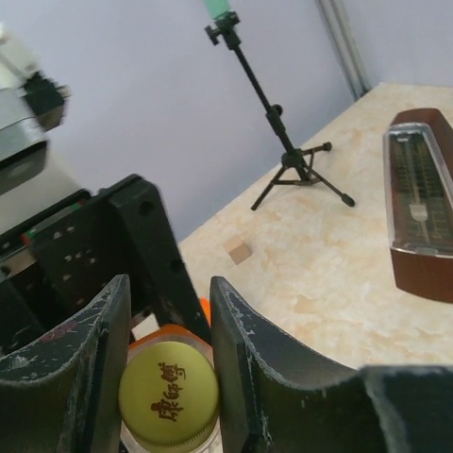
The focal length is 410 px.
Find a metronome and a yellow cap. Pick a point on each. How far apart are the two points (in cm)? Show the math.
Metronome: pixel (448, 226), depth ≈ 38.6 cm
Yellow cap: pixel (167, 386), depth ≈ 10.8 cm
Gap in the image plane ≈ 26.1 cm
Depth gap = 38.6 − 10.8 = 27.8 cm
Straight-line distance = √(gap in the image plane² + depth gap²) = √(26.1² + 27.8²) = 38.1 cm
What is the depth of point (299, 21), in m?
0.797
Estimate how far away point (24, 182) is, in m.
0.165
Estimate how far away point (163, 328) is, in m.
0.191
